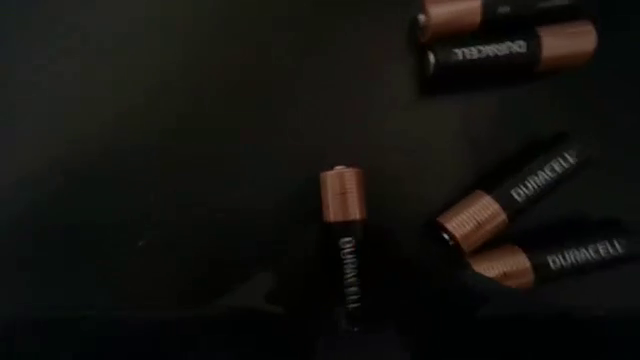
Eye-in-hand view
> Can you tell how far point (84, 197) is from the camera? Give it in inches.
Somewhere near 4.6 in.
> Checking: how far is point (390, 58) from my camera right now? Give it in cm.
Estimated at 11.4 cm.
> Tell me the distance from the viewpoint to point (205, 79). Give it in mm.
It's 116 mm away.
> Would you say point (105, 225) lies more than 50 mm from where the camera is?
Yes
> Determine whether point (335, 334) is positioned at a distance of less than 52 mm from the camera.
No
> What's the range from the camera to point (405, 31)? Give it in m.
That's 0.114 m.
